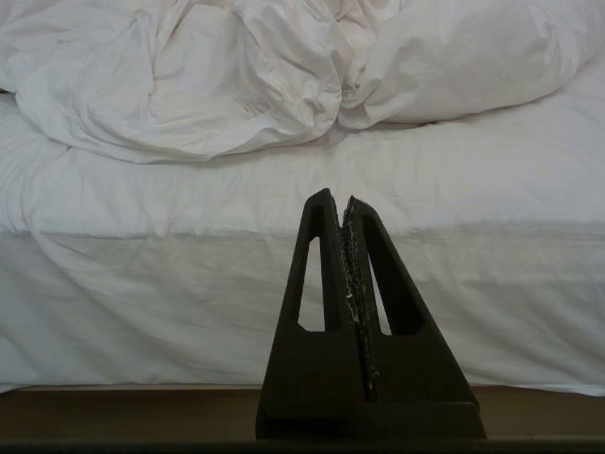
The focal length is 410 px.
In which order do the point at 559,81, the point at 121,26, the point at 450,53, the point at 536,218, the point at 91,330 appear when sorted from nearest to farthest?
the point at 536,218 → the point at 450,53 → the point at 91,330 → the point at 559,81 → the point at 121,26

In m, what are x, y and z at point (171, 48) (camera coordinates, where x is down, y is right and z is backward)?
(-0.228, -0.168, -0.525)

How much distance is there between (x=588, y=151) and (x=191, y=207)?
1.391 ft

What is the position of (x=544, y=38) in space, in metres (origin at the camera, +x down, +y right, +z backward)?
(-0.214, 0.276, -0.456)

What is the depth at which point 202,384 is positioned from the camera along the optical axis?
1.617ft

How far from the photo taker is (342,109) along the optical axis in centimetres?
45.1

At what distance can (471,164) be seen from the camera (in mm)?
415

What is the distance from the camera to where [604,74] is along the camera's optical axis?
0.62 meters

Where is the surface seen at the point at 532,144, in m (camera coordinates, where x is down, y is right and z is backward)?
(-0.090, 0.252, -0.440)

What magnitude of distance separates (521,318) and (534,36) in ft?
1.01

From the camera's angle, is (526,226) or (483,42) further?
(483,42)

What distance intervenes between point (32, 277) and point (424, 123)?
18.19 inches

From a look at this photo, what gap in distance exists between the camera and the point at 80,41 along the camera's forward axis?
0.59 metres

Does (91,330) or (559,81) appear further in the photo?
(559,81)

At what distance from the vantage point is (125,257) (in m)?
0.41

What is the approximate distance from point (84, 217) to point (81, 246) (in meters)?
0.03

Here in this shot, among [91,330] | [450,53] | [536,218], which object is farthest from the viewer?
[91,330]

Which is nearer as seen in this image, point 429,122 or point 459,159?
point 459,159

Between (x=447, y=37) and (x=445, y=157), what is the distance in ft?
0.39

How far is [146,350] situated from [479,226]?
0.38 meters

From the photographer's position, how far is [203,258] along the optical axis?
0.40 meters

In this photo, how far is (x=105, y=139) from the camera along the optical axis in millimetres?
443

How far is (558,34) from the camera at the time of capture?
0.50 meters
